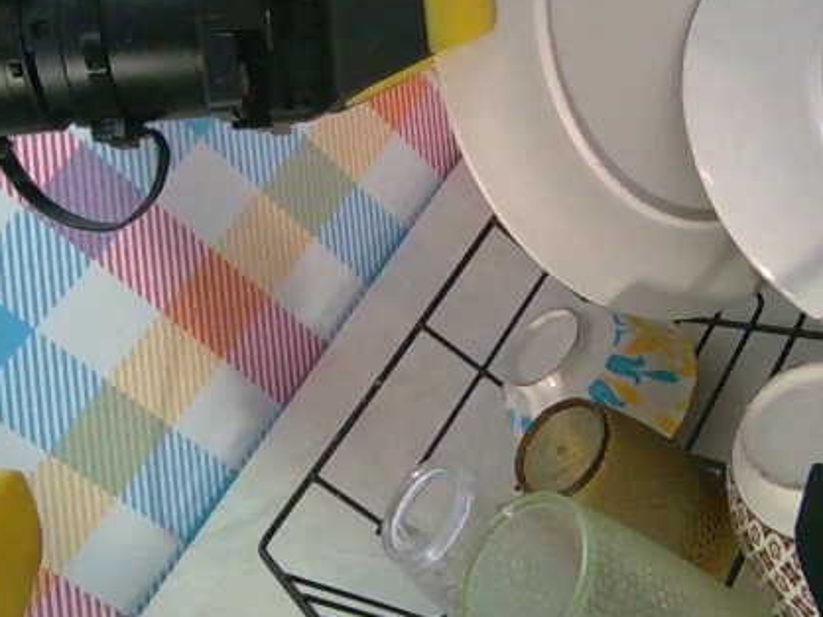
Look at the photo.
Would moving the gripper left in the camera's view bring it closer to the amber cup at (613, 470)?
No.
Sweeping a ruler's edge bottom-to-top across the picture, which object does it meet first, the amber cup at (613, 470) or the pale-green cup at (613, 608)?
The pale-green cup.
